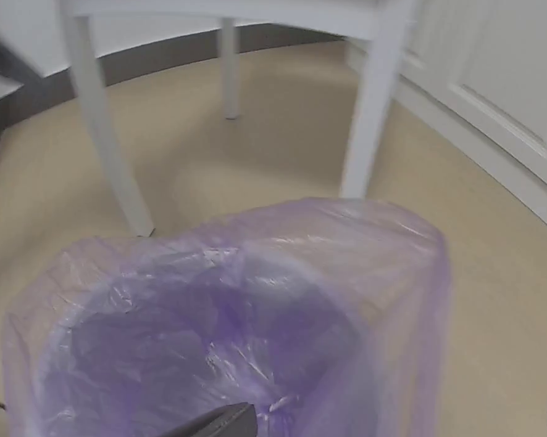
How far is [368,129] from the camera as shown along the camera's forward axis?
0.969 ft

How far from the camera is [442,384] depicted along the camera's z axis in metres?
0.36

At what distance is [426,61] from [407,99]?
0.14 m

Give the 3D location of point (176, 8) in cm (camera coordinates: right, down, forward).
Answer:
(-9.7, -18.1, 26.8)

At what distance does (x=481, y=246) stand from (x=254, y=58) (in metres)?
0.92

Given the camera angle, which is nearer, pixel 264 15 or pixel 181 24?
pixel 264 15

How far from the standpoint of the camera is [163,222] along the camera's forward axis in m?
0.59

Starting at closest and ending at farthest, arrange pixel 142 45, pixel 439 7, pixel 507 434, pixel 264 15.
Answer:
pixel 264 15 < pixel 507 434 < pixel 439 7 < pixel 142 45

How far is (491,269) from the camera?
0.47 metres

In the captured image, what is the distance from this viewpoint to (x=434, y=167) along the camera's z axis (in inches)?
26.31

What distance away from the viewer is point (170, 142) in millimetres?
744

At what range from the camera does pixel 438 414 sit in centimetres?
33.1

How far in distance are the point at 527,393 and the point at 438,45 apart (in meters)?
0.77

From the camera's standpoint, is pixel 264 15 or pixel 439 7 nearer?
pixel 264 15

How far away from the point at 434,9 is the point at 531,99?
328 millimetres

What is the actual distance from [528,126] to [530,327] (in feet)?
1.38

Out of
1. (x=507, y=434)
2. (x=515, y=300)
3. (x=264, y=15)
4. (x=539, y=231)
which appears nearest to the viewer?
(x=264, y=15)

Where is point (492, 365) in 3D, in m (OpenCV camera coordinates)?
(0.308, 0.220, 0.361)

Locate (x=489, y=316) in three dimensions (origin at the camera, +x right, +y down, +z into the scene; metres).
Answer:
(0.337, 0.159, 0.414)

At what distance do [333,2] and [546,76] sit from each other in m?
0.51

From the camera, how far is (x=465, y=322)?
0.41m

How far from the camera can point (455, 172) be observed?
658 millimetres
